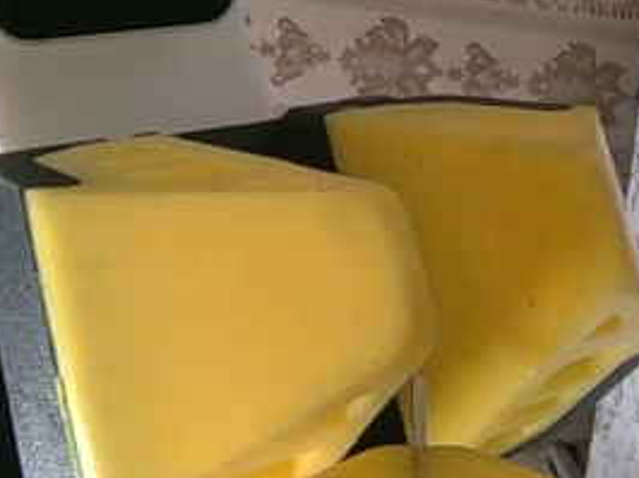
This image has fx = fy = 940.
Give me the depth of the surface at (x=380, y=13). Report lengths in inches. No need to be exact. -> 26 in
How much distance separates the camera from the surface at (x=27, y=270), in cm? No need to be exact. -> 10 cm
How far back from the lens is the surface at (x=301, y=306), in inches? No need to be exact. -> 3 in
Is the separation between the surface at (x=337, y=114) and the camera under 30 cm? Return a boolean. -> true
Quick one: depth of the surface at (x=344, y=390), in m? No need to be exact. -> 0.08 m
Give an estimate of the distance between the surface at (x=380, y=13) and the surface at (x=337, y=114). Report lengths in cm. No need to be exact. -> 53 cm
